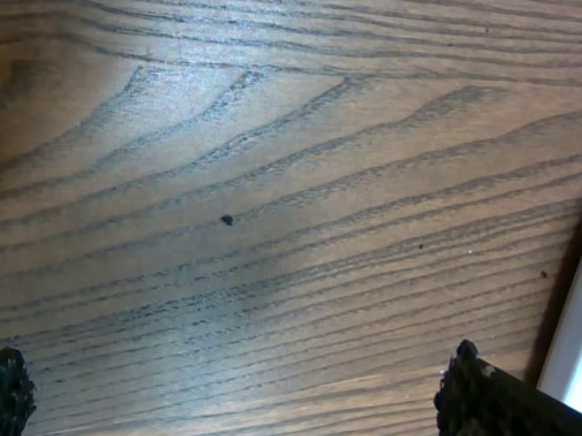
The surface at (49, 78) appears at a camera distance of 109 millimetres.
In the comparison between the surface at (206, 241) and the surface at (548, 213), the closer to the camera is the surface at (206, 241).
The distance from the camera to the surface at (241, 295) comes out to 152 millimetres.
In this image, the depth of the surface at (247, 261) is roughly 149 millimetres.
